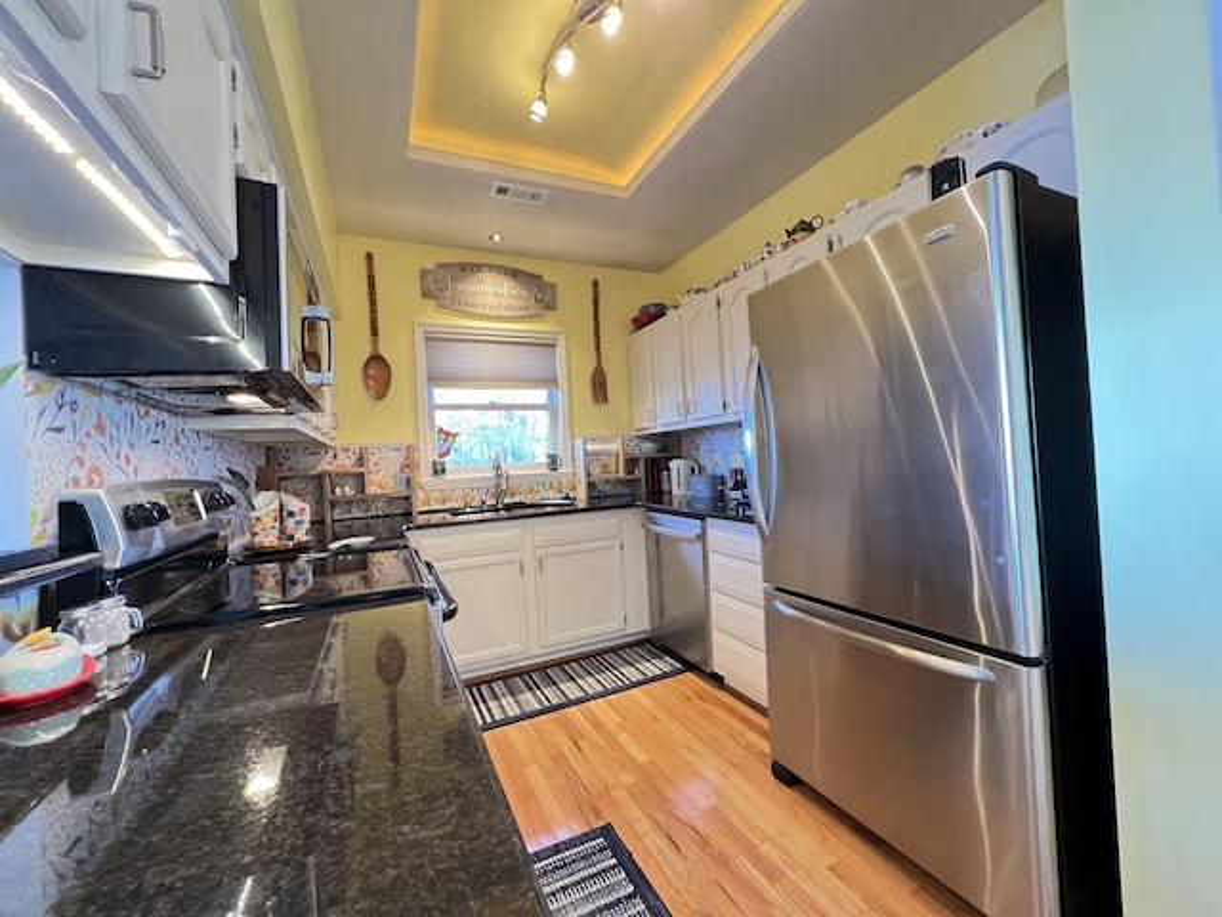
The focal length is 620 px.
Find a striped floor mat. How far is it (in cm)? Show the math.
Position in the image: (568, 684)
Edge pixels: (472, 707), (682, 663)
Span in pixels = √((682 − 472)² + (707 − 663)²) = 215 px
Real span ≈ 107.2 cm
Depth = focal length × real span ÷ span in pixels = 620 × 107.2 ÷ 215 = 309.1 cm
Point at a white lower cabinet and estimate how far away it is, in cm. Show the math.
Position in the image: (539, 587)
Edge pixels: (455, 597), (644, 574)
Span in pixels = √((644 − 455)² + (597 − 574)²) = 190 px
Real span ≈ 102.4 cm
Depth = focal length × real span ÷ span in pixels = 620 × 102.4 ÷ 190 = 334.1 cm
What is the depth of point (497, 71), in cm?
246.8
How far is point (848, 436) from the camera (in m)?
1.95
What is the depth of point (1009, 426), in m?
1.61
